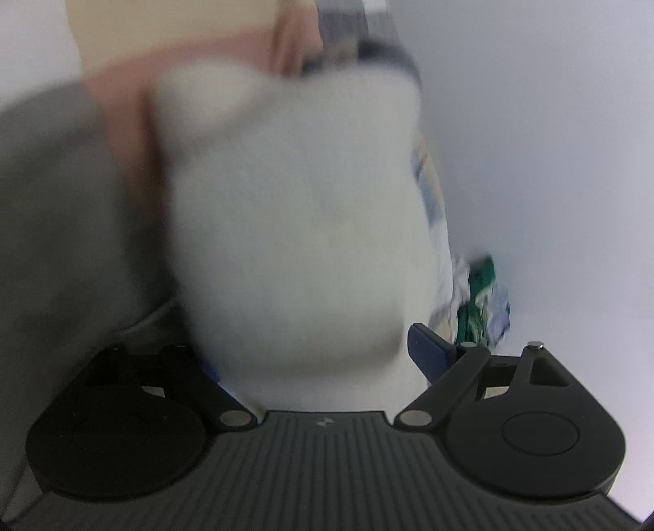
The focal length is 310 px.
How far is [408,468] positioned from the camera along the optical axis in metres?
0.047

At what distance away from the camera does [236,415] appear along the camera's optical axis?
61mm

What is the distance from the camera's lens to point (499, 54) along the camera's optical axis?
72.0cm

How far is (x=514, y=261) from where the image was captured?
1227 mm

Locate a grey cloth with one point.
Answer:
(61, 225)

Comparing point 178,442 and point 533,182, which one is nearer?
point 178,442

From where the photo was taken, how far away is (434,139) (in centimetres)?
102.8

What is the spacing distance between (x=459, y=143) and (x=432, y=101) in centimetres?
18.8

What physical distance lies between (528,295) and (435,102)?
3.427ft

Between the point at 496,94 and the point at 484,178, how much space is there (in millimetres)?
340

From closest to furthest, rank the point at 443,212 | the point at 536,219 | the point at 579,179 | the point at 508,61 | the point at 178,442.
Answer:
1. the point at 178,442
2. the point at 443,212
3. the point at 508,61
4. the point at 579,179
5. the point at 536,219

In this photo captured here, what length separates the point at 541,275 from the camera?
1213mm

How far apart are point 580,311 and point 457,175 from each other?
1071mm

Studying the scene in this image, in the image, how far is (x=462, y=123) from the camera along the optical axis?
37.18 inches

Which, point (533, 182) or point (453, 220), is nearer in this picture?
point (533, 182)

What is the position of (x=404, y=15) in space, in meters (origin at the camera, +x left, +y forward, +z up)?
(-0.256, 0.747, 0.787)

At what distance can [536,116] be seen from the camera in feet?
2.643

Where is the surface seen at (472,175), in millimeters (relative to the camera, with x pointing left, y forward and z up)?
(-566, 1063, 316)
